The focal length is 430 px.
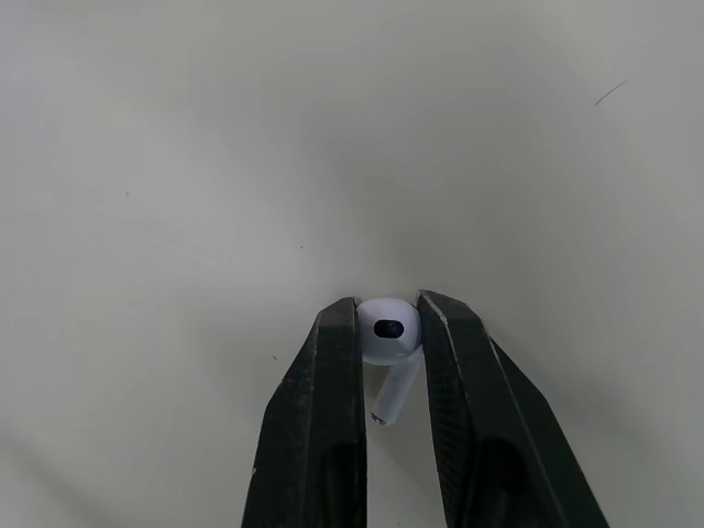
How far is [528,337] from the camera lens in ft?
0.332

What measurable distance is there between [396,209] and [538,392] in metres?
0.049

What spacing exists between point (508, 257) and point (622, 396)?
0.143ft

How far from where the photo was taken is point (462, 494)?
0.217 feet

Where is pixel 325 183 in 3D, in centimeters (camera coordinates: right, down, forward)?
(-0.7, -1.9, 9.8)

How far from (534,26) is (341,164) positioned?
0.051 metres

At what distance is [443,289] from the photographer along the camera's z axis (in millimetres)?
101

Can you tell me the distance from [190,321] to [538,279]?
0.270 ft

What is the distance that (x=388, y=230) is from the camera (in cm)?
9.9

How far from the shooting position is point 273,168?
97 millimetres

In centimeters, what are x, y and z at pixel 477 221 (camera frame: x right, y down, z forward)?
(2.8, -1.0, 9.9)

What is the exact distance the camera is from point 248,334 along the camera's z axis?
102 mm

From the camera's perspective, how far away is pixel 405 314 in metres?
0.095

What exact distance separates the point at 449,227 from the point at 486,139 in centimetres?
2.1

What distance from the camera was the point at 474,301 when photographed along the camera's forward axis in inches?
3.97

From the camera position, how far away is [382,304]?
9.6 centimetres

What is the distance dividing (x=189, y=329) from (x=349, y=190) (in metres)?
0.050

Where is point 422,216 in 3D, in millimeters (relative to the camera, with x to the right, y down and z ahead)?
(16, -11, 99)
